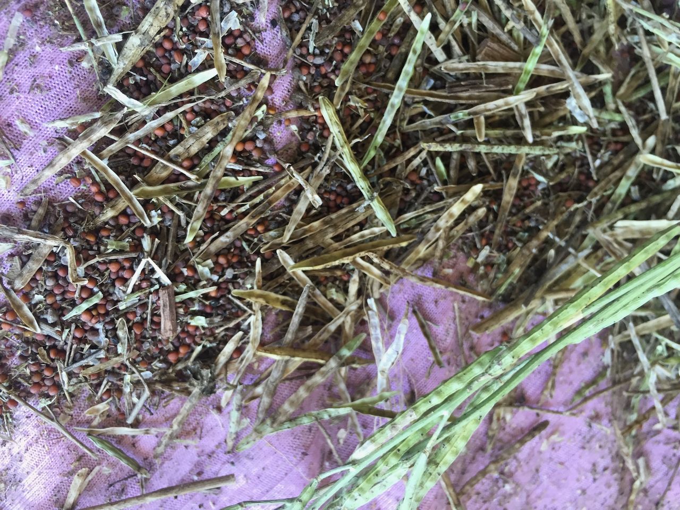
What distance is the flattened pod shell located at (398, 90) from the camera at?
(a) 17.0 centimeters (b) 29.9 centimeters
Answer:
(a) 17.0 centimeters
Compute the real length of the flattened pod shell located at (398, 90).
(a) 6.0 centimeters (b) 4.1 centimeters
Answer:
(b) 4.1 centimeters
